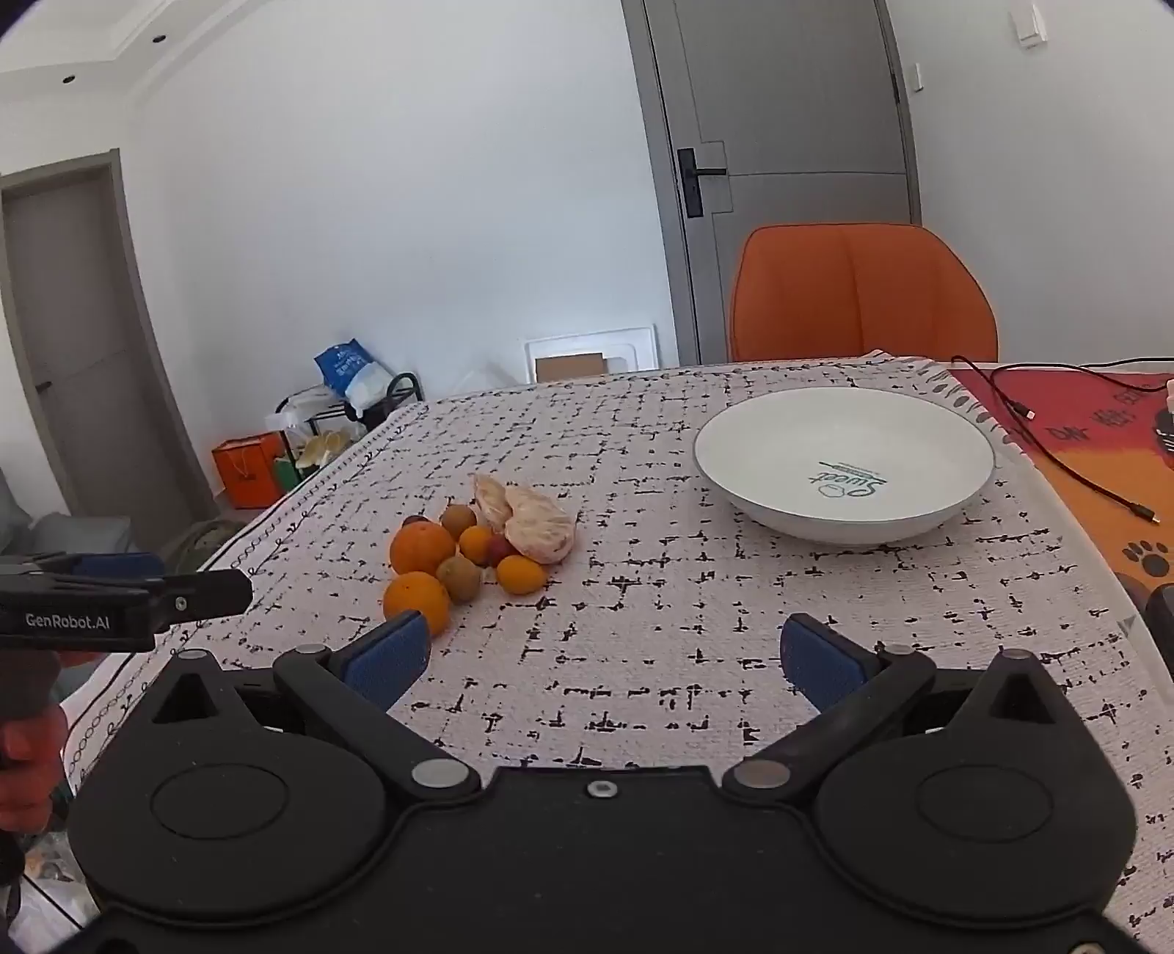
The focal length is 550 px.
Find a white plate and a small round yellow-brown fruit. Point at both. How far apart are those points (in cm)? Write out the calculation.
White plate: pixel (829, 465), depth ≈ 37.3 cm
Small round yellow-brown fruit: pixel (458, 571), depth ≈ 30.8 cm
Gap across the image ≈ 25.5 cm
Depth gap = 37.3 − 30.8 = 6.5 cm
Distance = √(gap across the image² + depth gap²) = √(25.5² + 6.5²) = 26.3 cm
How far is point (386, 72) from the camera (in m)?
1.47
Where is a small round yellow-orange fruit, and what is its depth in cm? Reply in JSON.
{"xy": [413, 591], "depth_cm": 27.9}
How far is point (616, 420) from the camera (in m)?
0.52
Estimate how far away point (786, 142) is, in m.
1.42
